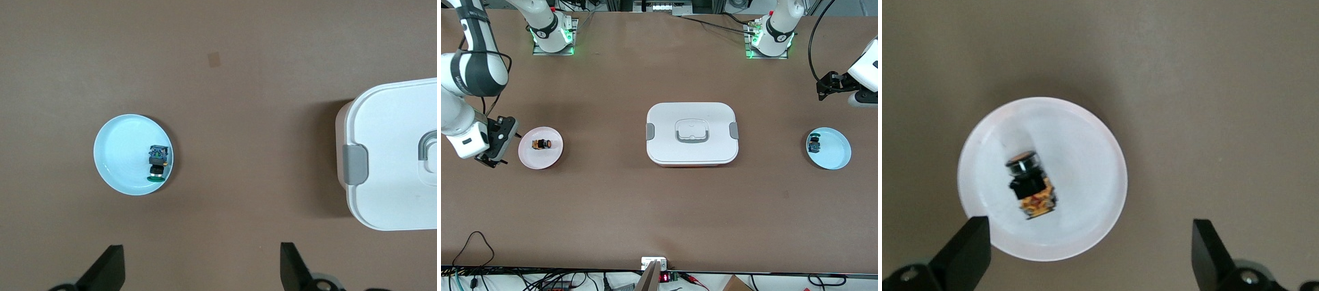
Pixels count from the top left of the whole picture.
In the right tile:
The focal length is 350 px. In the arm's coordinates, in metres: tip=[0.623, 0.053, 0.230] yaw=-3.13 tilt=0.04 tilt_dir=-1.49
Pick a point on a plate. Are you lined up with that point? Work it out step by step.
Plate: at (1097, 145)
Going straight down, the gripper lands at: (1105, 142)
Offset right in the picture ≈ -0.010 m
Offset up in the picture ≈ -0.003 m
Picture right, in the arm's axes = (cos(yaw), sin(yaw)) = (cos(-3.13), sin(-3.13)) = (-1.000, -0.012)
Picture up, in the arm's axes = (-sin(yaw), cos(yaw)) = (0.012, -1.000)
Move = offset right × picture right + offset up × picture up = -0.010 × (-1.000, -0.012) + (-0.003) × (0.012, -1.000) = (0.010, 0.003) m
Target = tip + move = (0.623, 0.053) + (0.010, 0.003) = (0.633, 0.056) m
Length of the move = √(0.010² + 0.003²) = 0.010 m
Lined up (within 0.02 m)? 0.010 < 0.02, so yes
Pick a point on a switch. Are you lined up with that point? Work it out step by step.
Switch: at (1030, 185)
Going straight down, the gripper lands at: (1105, 142)
Offset right in the picture ≈ -0.079 m
Offset up in the picture ≈ -0.041 m
Picture right, in the arm's axes = (cos(yaw), sin(yaw)) = (cos(-3.13), sin(-3.13)) = (-1.000, -0.012)
Picture up, in the arm's axes = (-sin(yaw), cos(yaw)) = (0.012, -1.000)
Move = offset right × picture right + offset up × picture up = -0.079 × (-1.000, -0.012) + (-0.041) × (0.012, -1.000) = (0.079, 0.042) m
Target = tip + move = (0.623, 0.053) + (0.079, 0.042) = (0.702, 0.095) m
Length of the move = √(0.079² + 0.042²) = 0.089 m
Lined up (within 0.02 m)? 0.089 ≥ 0.02, so no
